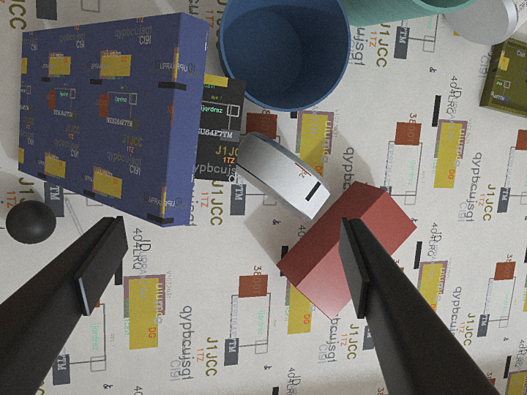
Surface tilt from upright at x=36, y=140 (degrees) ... 35
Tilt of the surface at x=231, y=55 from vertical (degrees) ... 90
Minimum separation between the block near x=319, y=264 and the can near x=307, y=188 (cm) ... 3.1
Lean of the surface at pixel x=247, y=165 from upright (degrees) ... 37
